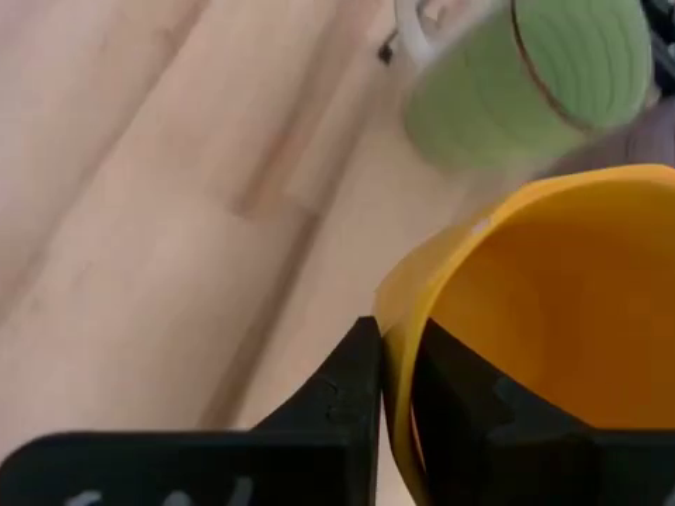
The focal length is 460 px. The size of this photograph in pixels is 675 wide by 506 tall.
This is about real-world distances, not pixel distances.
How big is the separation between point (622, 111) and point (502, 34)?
70 mm

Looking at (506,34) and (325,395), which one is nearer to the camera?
(325,395)

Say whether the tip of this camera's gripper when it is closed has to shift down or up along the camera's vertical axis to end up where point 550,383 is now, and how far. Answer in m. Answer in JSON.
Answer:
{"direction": "down", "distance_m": 0.023}

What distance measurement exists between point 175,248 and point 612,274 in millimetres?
225

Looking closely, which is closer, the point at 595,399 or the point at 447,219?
the point at 595,399

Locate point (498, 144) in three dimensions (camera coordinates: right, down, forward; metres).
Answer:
(0.079, -0.053, 0.218)

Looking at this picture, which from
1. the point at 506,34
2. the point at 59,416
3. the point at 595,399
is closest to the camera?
the point at 595,399

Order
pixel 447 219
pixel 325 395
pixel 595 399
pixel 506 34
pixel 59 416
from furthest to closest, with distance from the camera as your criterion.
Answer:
1. pixel 447 219
2. pixel 59 416
3. pixel 506 34
4. pixel 595 399
5. pixel 325 395

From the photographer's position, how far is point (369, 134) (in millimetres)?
272

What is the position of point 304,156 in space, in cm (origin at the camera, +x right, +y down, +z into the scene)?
(-2.2, -6.4, 30.6)

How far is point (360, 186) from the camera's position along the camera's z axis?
0.874ft

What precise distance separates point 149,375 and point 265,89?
0.191m

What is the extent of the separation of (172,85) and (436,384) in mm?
263

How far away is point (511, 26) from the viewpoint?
18.1 cm

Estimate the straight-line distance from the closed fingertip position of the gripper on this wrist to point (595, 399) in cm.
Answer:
7.0

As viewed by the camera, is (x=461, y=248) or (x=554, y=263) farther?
(x=554, y=263)

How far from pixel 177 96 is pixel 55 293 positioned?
13.2 centimetres

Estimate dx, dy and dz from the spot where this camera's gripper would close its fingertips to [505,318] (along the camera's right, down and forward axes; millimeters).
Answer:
(42, 3, 43)

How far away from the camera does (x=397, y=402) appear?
82 millimetres

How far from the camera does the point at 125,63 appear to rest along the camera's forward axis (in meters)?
0.269

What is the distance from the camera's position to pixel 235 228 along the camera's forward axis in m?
0.284

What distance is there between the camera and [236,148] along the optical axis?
0.949 feet

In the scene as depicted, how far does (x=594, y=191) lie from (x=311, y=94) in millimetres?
241

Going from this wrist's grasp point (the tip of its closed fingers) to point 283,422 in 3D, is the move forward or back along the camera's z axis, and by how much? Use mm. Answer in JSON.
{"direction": "back", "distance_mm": 49}

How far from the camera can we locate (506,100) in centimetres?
19.5

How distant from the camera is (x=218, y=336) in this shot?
0.897ft

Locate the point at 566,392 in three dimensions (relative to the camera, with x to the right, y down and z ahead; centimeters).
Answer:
(7.2, 4.4, 13.8)
